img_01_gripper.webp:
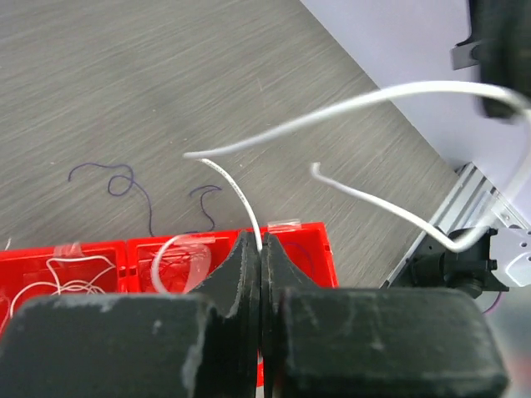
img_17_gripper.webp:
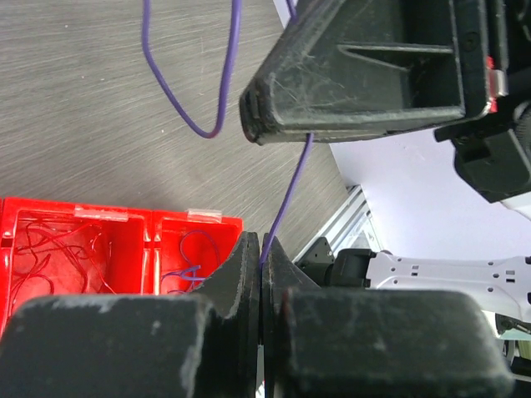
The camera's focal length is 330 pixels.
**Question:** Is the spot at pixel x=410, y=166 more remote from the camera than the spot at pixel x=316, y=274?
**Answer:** Yes.

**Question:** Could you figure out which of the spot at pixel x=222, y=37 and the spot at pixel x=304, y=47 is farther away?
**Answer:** It's the spot at pixel x=222, y=37.

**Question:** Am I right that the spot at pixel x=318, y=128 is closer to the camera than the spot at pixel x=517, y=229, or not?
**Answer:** Yes.

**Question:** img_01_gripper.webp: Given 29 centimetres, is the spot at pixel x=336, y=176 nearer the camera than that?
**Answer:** No.

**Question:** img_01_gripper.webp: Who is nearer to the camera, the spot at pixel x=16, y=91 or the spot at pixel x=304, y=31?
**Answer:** The spot at pixel x=16, y=91, it seems.

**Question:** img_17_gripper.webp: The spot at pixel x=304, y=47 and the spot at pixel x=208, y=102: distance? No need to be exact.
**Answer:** About 44 centimetres, straight-line.

